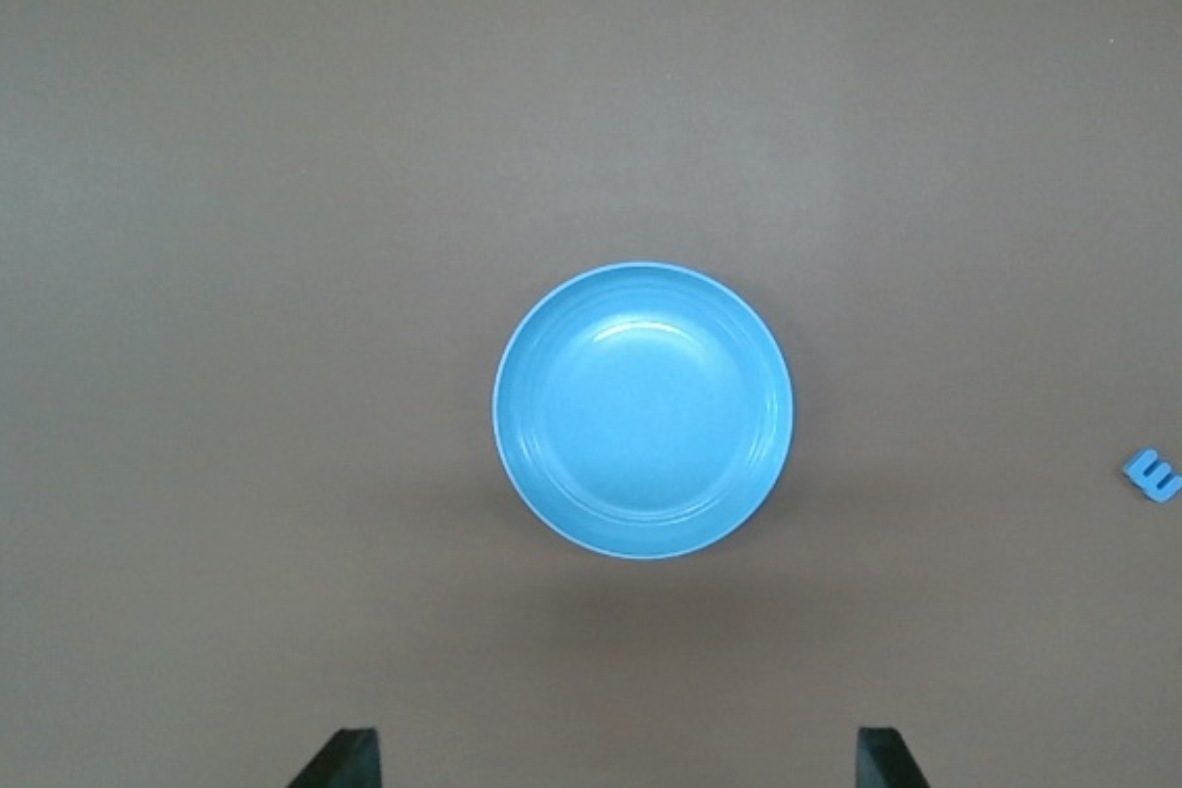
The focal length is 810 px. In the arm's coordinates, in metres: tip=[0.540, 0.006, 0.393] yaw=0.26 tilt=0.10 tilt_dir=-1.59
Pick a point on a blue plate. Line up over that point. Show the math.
Blue plate: pixel (645, 411)
Going straight down, the gripper lands at: (673, 425)
Gap right in the image ≈ -0.018 m
Gap up in the image ≈ 0.009 m
Image right, in the arm's axes = (cos(yaw), sin(yaw)) = (cos(0.26), sin(0.26)) = (0.966, 0.257)
Image up, in the arm's axes = (-sin(yaw), cos(yaw)) = (-0.257, 0.966)
Move = gap right × image right + gap up × image up = -0.018 × (0.966, 0.257) + 0.009 × (-0.257, 0.966) = (-0.020, 0.004) m
New position = tip + move = (0.540, 0.006) + (-0.020, 0.004) = (0.520, 0.010) m
Length of the move = √((-0.020)² + 0.004²) = 0.02040 m
Lined up before the move (within 0.02 m)? 0.02040 ≥ 0.02, so no
